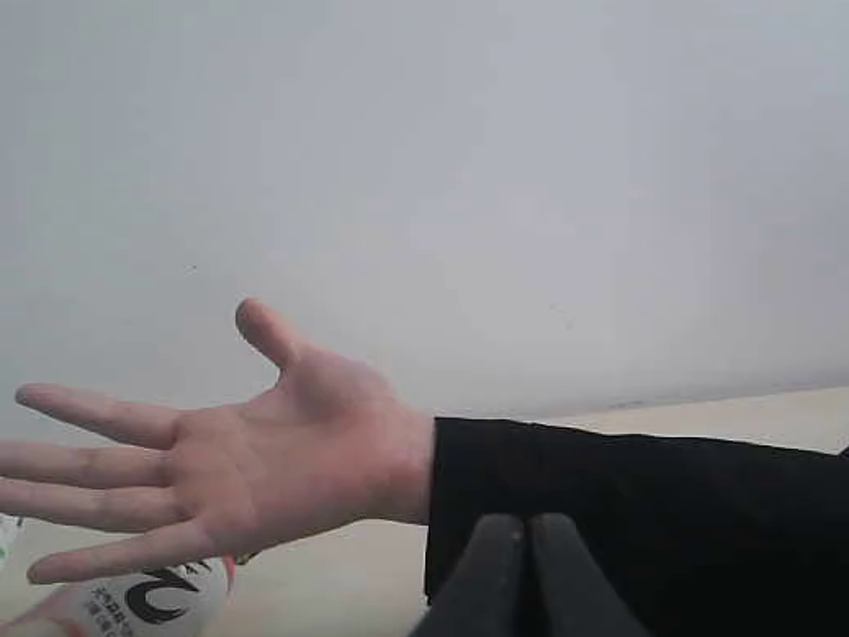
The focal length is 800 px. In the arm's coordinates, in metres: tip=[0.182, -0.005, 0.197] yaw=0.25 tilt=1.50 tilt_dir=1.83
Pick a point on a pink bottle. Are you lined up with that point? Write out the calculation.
Pink bottle: pixel (98, 636)
Where the gripper would land if lowered straight down: below the picture
Offset right in the picture ≈ -0.233 m
Offset up in the picture ≈ 0.226 m
Picture right, in the arm's axes = (cos(yaw), sin(yaw)) = (cos(0.25), sin(0.25)) = (0.969, 0.247)
Picture up, in the arm's axes = (-sin(yaw), cos(yaw)) = (-0.247, 0.969)
Move = offset right × picture right + offset up × picture up = -0.233 × (0.969, 0.247) + 0.226 × (-0.247, 0.969) = (-0.282, 0.161) m
Goal = tip + move = (0.182, -0.005) + (-0.282, 0.161) = (-0.100, 0.156) m
Distance to move = √((-0.282)² + 0.161²) = 0.325 m
Lined up (within 0.02 m)? 0.325 ≥ 0.02, so no
